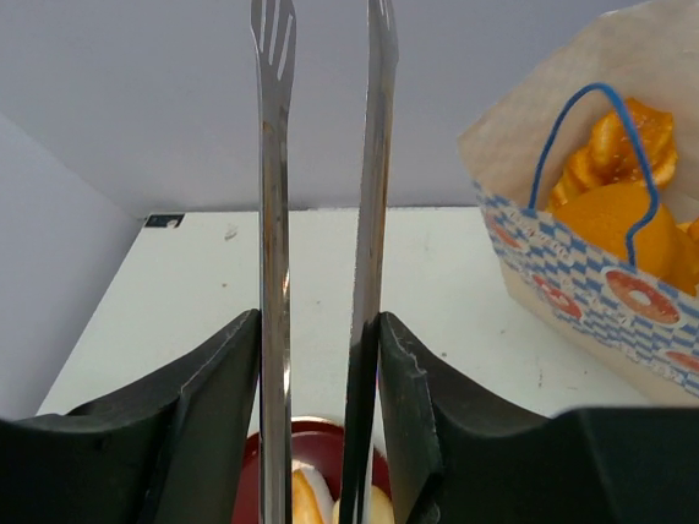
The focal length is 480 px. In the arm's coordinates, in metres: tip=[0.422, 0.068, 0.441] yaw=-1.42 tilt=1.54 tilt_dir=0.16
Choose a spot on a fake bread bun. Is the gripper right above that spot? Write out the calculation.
Fake bread bun: pixel (378, 497)
Spot straight below the gripper: (319, 322)
Error right in the picture ≈ -0.126 m (measured parallel to the ground, though from here the point appears right of the landing spot)
Error up in the picture ≈ 0.033 m (measured parallel to the ground, though from here the point appears below the landing spot)
Picture right, in the arm's axes = (cos(yaw), sin(yaw)) = (cos(-1.42), sin(-1.42)) = (0.150, -0.989)
Picture up, in the arm's axes = (-sin(yaw), cos(yaw)) = (0.989, 0.150)
Move = error right × picture right + error up × picture up = -0.126 × (0.150, -0.989) + 0.033 × (0.989, 0.150) = (0.014, 0.130) m
Goal = tip + move = (0.422, 0.068) + (0.014, 0.130) = (0.436, 0.198) m
Length of the move = √(0.014² + 0.130²) = 0.131 m
Lined up (within 0.02 m)? 0.131 ≥ 0.02, so no
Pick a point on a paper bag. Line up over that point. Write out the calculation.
Paper bag: pixel (661, 50)
Spot straight below the gripper: (319, 322)
Error right in the picture ≈ 0.213 m
Error up in the picture ≈ 0.298 m
Picture right, in the arm's axes = (cos(yaw), sin(yaw)) = (cos(-1.42), sin(-1.42)) = (0.150, -0.989)
Picture up, in the arm's axes = (-sin(yaw), cos(yaw)) = (0.989, 0.150)
Move = error right × picture right + error up × picture up = 0.213 × (0.150, -0.989) + 0.298 × (0.989, 0.150) = (0.327, -0.166) m
Goal = tip + move = (0.422, 0.068) + (0.327, -0.166) = (0.749, -0.098) m
Length of the move = √(0.327² + (-0.166)²) = 0.367 m
Already lined up (within 0.02 m)? 0.367 ≥ 0.02, so no
